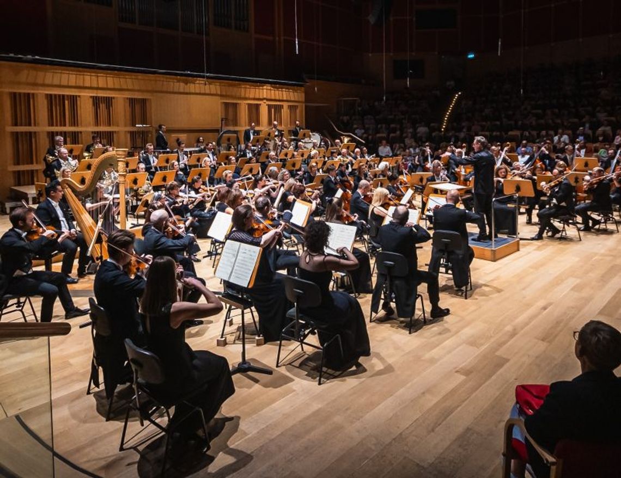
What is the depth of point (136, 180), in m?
9.852
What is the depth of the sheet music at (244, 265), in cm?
466.4
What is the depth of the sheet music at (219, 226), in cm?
648.0
